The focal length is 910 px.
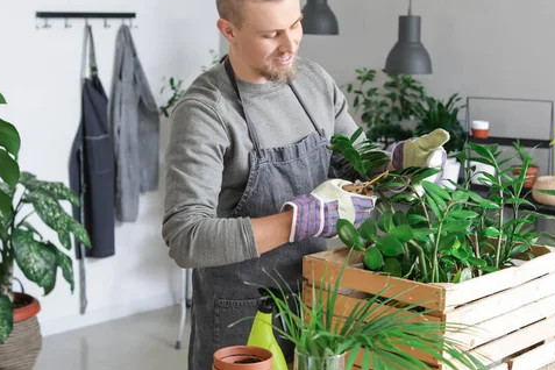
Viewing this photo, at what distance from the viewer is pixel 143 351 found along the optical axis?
15.9 feet

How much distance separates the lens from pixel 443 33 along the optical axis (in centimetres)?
459

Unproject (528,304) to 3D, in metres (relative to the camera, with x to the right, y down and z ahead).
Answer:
(0.52, 0.25, 1.88)

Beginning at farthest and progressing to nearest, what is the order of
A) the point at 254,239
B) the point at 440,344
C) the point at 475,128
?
1. the point at 475,128
2. the point at 254,239
3. the point at 440,344

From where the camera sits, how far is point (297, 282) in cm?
225

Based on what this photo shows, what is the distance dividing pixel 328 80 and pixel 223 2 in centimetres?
43

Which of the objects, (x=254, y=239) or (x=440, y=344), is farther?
(x=254, y=239)

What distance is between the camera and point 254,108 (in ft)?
7.31

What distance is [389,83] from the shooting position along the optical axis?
15.4 feet

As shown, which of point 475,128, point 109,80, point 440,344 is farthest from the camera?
point 109,80

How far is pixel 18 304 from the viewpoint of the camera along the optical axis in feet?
14.9

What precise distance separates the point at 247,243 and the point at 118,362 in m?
2.96

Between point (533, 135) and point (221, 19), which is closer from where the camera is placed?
point (221, 19)

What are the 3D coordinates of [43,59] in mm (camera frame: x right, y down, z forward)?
(-1229, -658, 4807)

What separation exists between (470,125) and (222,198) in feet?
8.16

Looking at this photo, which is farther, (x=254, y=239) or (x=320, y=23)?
(x=320, y=23)

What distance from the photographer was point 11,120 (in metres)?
4.72

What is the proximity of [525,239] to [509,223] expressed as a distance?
0.17 feet

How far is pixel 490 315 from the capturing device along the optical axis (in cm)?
176

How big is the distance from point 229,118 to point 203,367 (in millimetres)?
638

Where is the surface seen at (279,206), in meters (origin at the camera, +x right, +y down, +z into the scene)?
(0.01, 0.05, 2.23)

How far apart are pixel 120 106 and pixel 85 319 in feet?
4.03

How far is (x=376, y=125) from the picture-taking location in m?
4.69
